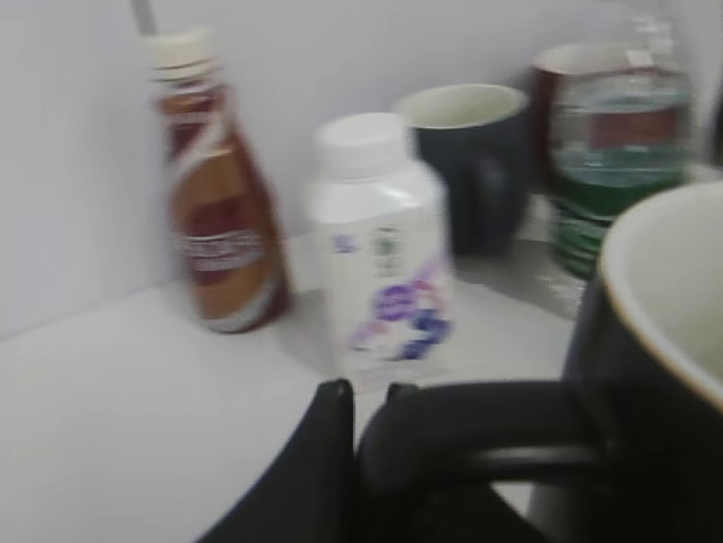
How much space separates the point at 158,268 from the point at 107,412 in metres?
0.122

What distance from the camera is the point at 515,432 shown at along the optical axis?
0.075 metres

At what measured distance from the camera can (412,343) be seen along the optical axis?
30.0 cm

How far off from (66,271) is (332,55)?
217 millimetres

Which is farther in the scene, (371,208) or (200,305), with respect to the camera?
(200,305)

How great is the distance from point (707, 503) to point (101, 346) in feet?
1.189

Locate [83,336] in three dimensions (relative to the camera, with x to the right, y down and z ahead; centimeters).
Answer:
(-16.7, 3.9, 38.8)

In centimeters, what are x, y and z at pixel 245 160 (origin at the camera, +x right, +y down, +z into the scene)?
(-6.1, -5.8, 33.3)

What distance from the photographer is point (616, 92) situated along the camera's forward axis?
27.6 cm

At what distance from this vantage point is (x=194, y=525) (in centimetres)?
26.0

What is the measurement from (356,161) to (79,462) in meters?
0.188

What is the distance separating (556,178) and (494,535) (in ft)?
0.884

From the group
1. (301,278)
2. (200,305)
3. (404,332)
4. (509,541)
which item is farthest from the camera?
(301,278)

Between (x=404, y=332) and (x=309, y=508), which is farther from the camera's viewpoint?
(x=404, y=332)

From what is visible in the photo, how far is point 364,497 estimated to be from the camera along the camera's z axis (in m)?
0.080

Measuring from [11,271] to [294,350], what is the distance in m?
0.182

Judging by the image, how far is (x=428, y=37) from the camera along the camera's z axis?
0.444m

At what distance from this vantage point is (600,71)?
0.913 ft

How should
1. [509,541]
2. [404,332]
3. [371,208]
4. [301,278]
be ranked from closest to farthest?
[509,541] < [371,208] < [404,332] < [301,278]

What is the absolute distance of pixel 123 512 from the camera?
0.889ft

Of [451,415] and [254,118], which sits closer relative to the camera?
[451,415]

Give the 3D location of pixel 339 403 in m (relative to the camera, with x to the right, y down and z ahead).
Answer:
(-0.004, 0.022, 0.106)

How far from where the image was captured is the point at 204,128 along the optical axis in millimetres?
316
